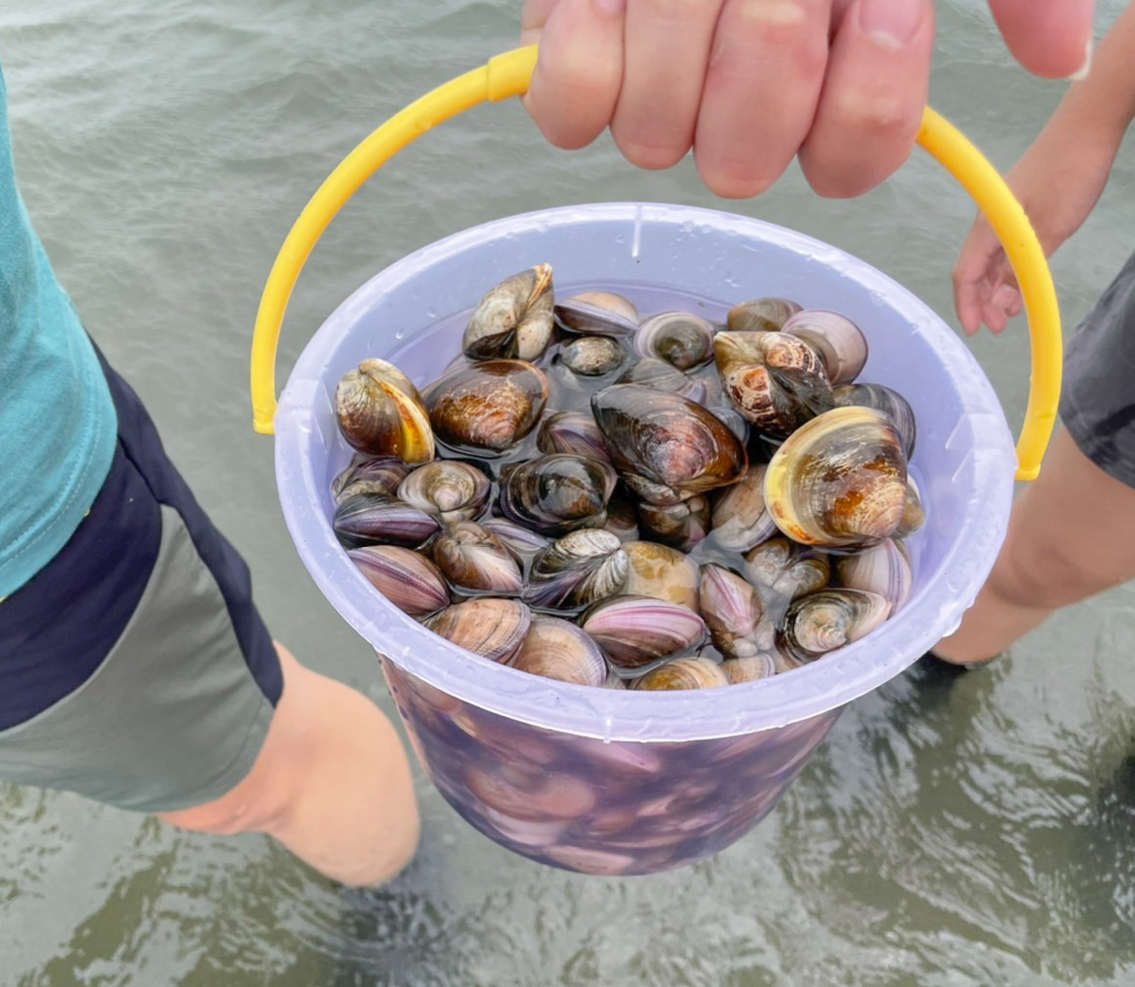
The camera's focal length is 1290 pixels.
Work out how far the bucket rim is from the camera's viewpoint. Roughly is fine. 24 centimetres
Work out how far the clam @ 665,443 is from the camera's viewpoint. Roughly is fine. 28 centimetres
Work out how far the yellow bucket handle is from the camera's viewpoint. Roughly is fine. 22 centimetres
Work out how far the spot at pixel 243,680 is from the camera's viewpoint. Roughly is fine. 34 centimetres
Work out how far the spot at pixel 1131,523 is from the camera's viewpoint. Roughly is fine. 35 centimetres
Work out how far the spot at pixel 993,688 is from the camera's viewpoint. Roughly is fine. 41 centimetres
